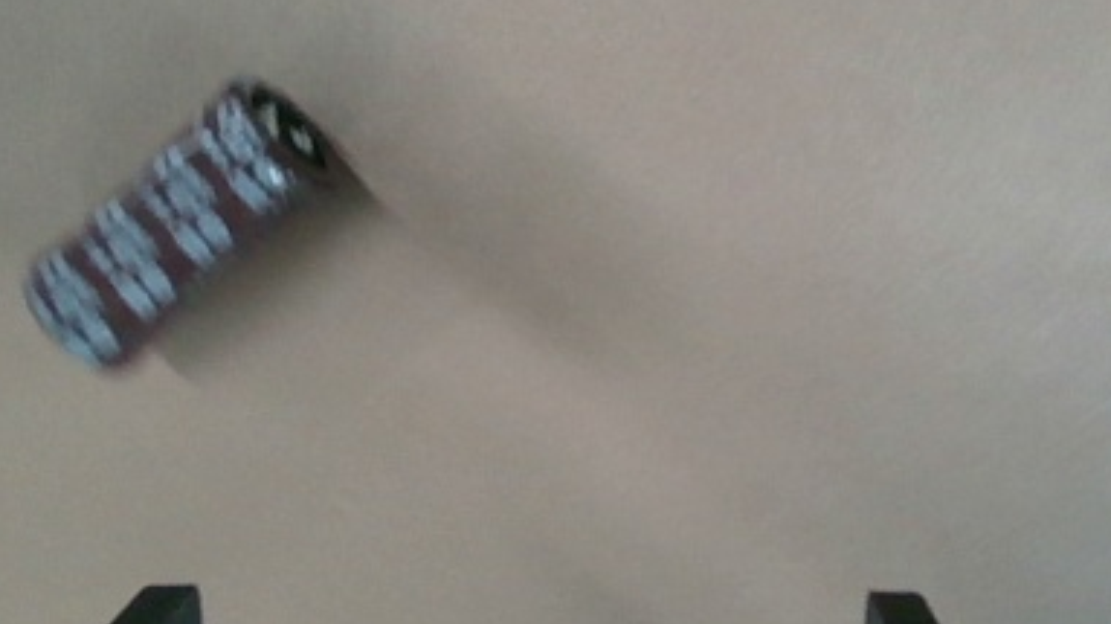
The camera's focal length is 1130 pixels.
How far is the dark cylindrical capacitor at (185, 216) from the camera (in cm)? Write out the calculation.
Real size ≈ 6.6 cm
Edge pixels: (44, 332), (308, 118)
Size in the image = √((308 − 44)² + (332 − 118)²) = 340 px
Depth = focal length × real size / size in the image = 1130 × 6.6 / 340 = 21.9 cm
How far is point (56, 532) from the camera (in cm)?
25.9
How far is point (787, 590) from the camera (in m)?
0.255
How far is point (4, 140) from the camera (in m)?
0.242
